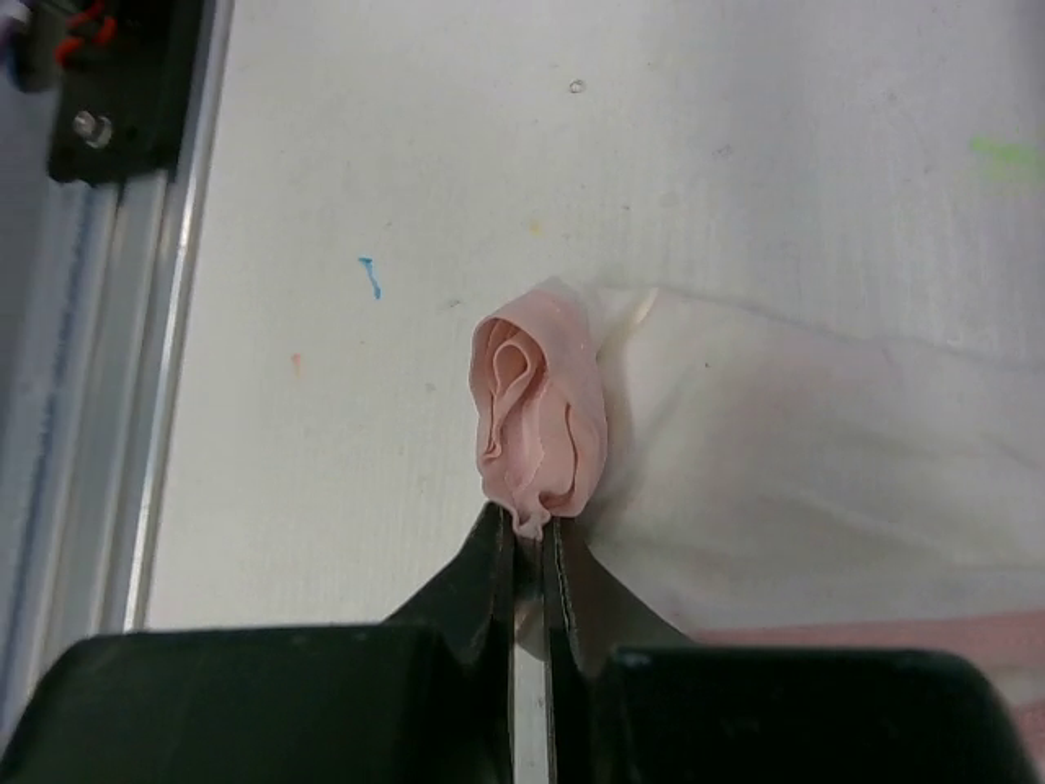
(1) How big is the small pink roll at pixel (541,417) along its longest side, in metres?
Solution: 0.050
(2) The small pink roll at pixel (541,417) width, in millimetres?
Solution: 28
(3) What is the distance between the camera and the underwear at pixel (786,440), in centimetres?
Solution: 13.5
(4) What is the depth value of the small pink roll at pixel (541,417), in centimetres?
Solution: 13.8
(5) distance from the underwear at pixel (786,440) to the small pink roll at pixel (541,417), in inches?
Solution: 2.0
